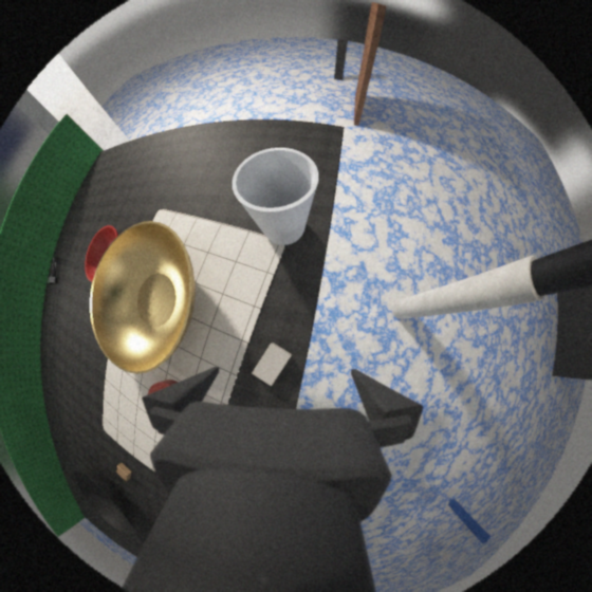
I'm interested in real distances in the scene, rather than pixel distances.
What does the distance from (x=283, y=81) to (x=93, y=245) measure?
210.3 cm

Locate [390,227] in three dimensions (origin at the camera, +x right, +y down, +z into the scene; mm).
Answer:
(482, -347, 963)

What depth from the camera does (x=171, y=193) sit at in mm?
269

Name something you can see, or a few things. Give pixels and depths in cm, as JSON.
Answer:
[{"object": "bowl", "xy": [143, 297], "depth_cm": 24.0}, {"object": "block", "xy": [272, 364], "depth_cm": 21.5}, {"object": "cup", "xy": [275, 189], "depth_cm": 21.2}]

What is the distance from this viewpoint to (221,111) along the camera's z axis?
1.153 m

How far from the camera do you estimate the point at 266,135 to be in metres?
0.279

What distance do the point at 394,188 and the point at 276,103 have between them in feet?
3.745

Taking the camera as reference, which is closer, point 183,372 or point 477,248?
point 183,372

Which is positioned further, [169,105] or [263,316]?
[169,105]

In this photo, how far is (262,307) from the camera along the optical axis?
23.9 centimetres

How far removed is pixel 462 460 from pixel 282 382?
1.537 m

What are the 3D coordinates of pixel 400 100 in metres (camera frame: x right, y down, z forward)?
(0.936, -1.753, 1.146)

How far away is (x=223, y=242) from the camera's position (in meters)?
0.250

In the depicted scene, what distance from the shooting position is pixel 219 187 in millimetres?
265

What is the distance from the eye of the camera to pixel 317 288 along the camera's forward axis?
0.788 feet

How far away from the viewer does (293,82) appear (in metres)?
1.196

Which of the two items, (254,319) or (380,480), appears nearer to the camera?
(380,480)

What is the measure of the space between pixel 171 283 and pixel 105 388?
0.234m
